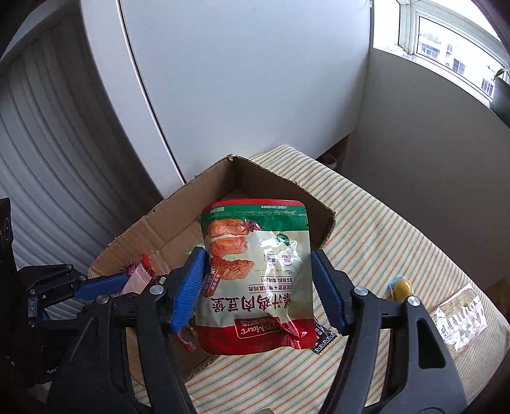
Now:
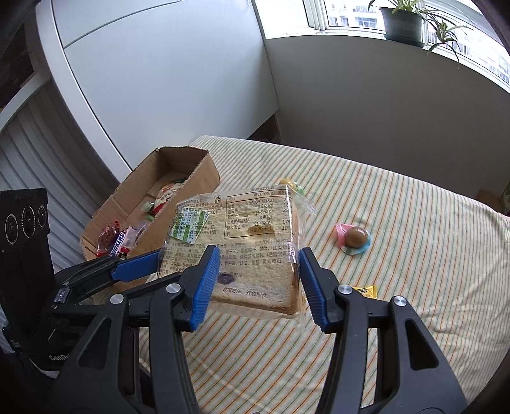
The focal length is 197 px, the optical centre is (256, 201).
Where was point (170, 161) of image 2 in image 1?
[243, 179]
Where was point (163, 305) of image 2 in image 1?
on the gripper
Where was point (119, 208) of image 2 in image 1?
[152, 235]
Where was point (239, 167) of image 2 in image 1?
[345, 231]
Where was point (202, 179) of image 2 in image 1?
hidden
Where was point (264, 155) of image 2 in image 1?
[376, 222]
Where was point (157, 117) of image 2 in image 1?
[237, 104]
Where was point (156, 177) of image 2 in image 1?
[217, 196]
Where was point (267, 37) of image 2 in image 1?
[374, 45]
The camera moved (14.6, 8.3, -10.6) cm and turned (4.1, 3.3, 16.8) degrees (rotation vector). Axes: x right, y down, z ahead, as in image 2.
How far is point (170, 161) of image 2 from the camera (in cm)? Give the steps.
In image 1: (243, 179)
Lens distortion: too large to triangulate
Depth ~ 38.6 cm
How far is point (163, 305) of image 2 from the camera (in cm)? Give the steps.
In image 1: it moves with the camera, so can't triangulate
Depth ~ 6.3 cm
